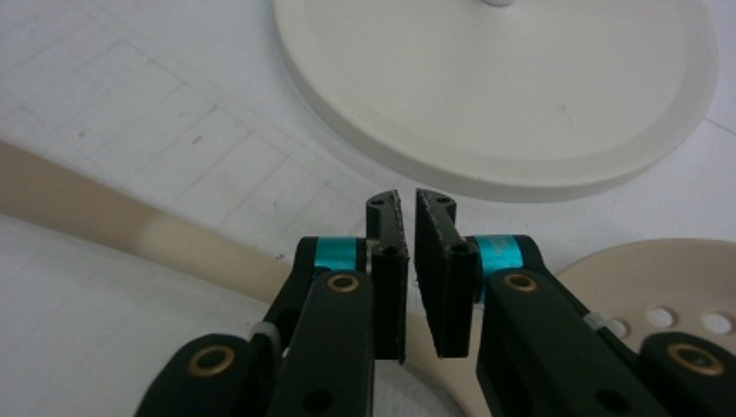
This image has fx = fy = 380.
The camera is separated from the surface at (190, 28) by 16.5 cm.
The spoon at (105, 216) has a depth from the camera of 12.9 cm.
The z-distance from the camera to the surface at (256, 162) is 14.0 cm.
The z-distance from the camera to the surface at (349, 49) is 15.4 cm.
The picture puts the surface at (467, 327) at a depth of 7.8 cm.
